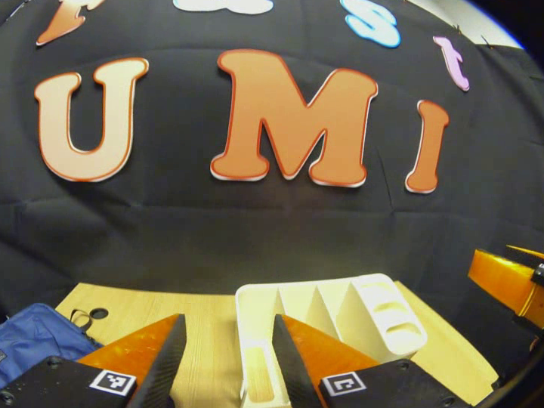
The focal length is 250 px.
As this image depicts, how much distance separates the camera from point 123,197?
47.7cm

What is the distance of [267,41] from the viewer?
1.347 feet

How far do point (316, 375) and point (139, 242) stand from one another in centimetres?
57.7

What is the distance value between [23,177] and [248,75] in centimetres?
63.9

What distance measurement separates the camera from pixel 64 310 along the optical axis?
16.82 inches

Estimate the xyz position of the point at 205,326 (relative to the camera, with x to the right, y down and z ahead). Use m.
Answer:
(-0.154, 0.345, 0.511)

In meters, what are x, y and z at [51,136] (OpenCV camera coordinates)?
(-0.505, -0.201, 0.375)

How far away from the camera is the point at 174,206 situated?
50.6 cm

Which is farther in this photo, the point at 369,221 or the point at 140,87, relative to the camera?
the point at 369,221

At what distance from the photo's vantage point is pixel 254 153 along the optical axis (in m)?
0.487

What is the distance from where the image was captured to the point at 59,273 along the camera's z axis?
1.675 ft

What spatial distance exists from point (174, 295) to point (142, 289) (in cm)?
10.1

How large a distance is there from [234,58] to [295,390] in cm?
55.0

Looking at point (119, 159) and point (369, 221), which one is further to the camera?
point (369, 221)

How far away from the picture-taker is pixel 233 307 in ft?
1.959

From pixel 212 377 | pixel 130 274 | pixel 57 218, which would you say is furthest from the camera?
pixel 130 274

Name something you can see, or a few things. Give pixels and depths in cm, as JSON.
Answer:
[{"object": "white shelf", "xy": [340, 314], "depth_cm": 48.7}]

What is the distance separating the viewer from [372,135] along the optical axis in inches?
20.49
